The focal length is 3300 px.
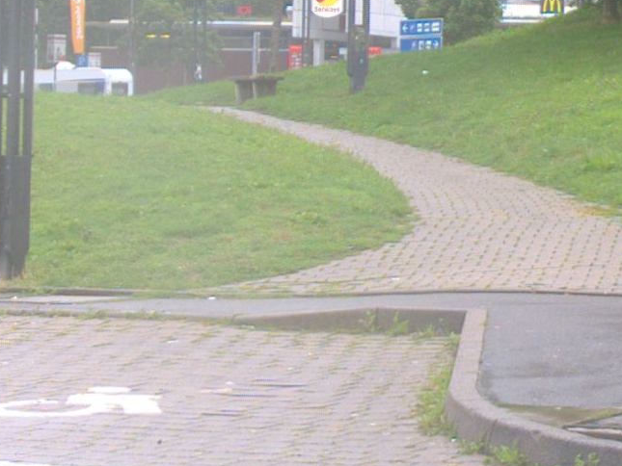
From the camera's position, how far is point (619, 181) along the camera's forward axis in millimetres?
29304

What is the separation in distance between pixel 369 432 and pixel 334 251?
9351 millimetres

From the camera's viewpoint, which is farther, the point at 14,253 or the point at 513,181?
the point at 513,181

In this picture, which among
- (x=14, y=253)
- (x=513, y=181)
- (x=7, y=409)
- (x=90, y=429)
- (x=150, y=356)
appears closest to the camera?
(x=90, y=429)

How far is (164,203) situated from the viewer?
25.9 metres

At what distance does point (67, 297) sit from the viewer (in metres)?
22.4

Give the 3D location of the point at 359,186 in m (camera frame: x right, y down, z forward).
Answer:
(0.39, -0.38, 27.02)

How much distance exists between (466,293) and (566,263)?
1.97 meters

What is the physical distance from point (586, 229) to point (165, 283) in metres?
3.99

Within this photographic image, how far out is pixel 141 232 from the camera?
82.5 feet

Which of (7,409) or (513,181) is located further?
(513,181)

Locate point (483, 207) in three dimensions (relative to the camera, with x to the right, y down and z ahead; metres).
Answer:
(1.41, -0.21, 26.93)

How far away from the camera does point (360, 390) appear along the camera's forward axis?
16112 millimetres

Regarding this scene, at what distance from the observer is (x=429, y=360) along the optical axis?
17795 millimetres

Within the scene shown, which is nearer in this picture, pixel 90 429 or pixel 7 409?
pixel 90 429

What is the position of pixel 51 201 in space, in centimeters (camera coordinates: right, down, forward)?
(-186, -22, 2361)

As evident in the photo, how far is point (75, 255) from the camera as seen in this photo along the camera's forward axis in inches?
960

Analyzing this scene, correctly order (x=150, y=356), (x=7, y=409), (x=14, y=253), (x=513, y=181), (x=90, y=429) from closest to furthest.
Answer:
1. (x=90, y=429)
2. (x=7, y=409)
3. (x=150, y=356)
4. (x=14, y=253)
5. (x=513, y=181)

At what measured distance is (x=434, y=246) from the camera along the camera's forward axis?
24167 millimetres

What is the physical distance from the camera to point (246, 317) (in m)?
19.8

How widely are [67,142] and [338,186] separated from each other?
2.81 meters

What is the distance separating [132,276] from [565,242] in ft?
10.8

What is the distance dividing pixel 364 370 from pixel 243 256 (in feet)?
21.3
